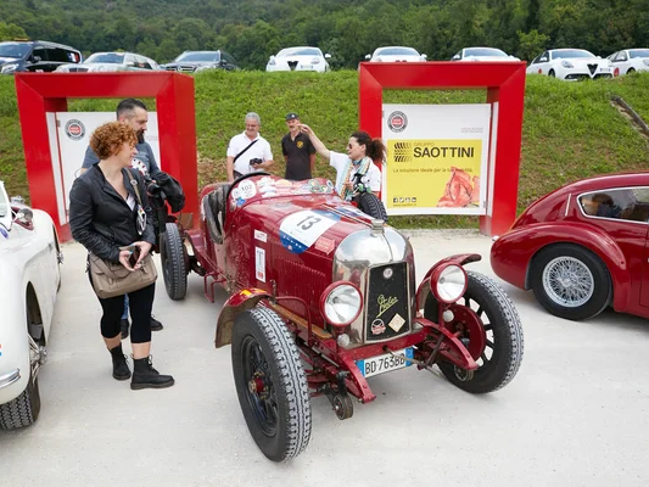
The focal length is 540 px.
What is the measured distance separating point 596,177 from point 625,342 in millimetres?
1589

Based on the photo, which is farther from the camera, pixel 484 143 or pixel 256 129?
pixel 484 143

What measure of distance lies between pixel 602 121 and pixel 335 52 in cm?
4337

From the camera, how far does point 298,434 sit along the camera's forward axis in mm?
2690

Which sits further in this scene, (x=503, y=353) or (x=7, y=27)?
(x=7, y=27)

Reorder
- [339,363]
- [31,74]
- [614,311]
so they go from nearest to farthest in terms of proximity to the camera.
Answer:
[339,363] → [614,311] → [31,74]

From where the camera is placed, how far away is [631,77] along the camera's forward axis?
50.3 feet

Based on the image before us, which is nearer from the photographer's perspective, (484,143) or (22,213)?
(22,213)

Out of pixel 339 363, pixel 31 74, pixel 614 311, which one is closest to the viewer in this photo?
pixel 339 363

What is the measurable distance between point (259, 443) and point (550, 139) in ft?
36.8

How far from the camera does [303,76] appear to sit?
15318 mm

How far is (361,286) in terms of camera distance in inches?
123

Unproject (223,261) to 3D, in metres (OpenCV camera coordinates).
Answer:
(-0.92, 0.16, 4.92)

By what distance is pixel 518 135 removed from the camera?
762 cm

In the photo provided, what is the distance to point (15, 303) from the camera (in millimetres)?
3021

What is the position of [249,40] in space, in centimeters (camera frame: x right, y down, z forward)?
(-846, -2276, 6034)

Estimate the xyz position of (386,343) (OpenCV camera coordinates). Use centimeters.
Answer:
(38, 62, 327)

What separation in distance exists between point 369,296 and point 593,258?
101 inches

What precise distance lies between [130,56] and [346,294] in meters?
22.4

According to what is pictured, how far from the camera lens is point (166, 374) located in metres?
4.04

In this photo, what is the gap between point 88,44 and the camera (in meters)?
71.7

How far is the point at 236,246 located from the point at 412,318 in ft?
5.74

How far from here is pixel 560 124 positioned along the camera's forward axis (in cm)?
1258
